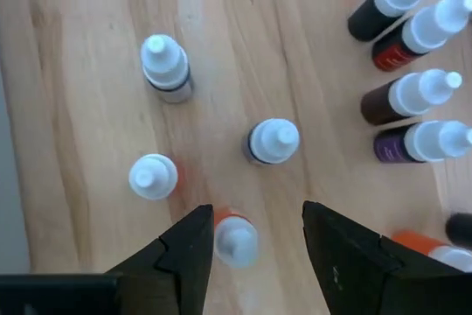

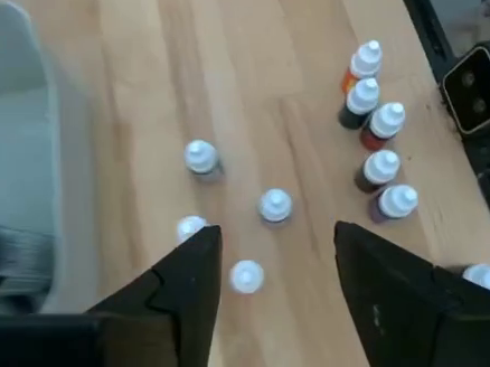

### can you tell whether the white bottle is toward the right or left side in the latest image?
right

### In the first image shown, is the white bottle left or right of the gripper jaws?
left

